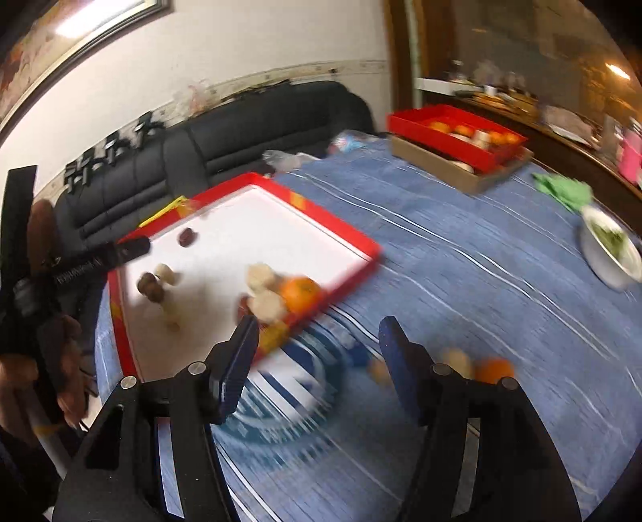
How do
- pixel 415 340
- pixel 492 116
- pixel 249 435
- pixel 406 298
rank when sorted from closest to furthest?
pixel 249 435, pixel 415 340, pixel 406 298, pixel 492 116

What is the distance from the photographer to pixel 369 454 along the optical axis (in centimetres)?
12.6

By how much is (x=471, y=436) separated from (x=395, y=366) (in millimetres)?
118

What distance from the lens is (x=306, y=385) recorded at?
17.0cm

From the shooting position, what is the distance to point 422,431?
13.0 centimetres

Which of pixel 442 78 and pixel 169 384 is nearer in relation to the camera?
pixel 169 384

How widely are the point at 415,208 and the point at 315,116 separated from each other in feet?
3.26

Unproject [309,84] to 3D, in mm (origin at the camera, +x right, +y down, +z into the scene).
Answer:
(-44, -902, 1024)

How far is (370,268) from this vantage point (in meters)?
0.23

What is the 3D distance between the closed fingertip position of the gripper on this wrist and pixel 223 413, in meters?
0.07

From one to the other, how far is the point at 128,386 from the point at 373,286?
8.25 inches

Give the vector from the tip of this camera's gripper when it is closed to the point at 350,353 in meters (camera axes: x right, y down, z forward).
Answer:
(0.024, 0.035, 0.054)

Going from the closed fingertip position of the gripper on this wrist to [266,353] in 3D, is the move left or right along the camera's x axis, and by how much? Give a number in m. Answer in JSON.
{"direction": "left", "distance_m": 0.043}

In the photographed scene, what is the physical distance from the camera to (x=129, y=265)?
0.915 feet

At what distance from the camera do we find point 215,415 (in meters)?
0.06

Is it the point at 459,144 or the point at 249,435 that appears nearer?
the point at 249,435

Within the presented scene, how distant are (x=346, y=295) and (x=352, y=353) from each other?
0.06 m

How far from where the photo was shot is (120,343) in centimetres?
17.3

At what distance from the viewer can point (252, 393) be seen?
168 millimetres

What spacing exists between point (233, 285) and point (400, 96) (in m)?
1.39

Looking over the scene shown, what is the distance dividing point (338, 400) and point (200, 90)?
4.418ft

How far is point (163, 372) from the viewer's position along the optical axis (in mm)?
176

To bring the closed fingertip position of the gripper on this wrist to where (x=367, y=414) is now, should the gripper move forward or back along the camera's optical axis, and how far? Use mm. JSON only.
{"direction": "forward", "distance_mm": 19}

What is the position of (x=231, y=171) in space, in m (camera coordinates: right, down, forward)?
(-0.391, -0.409, 1.020)

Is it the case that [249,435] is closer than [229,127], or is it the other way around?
[249,435]

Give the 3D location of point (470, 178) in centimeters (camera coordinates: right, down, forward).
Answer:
(23.0, -12.5, 30.7)

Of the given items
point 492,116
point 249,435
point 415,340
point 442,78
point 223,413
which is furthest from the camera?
point 442,78
